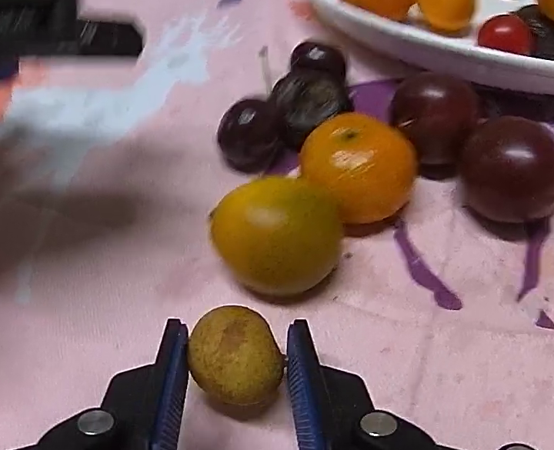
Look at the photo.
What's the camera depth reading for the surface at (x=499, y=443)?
About 114 mm.

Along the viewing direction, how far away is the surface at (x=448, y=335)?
Looks like 140 mm.

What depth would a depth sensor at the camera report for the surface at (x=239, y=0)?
Maybe 320 mm.

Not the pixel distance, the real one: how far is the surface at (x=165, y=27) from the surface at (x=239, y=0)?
It's about 59 mm.

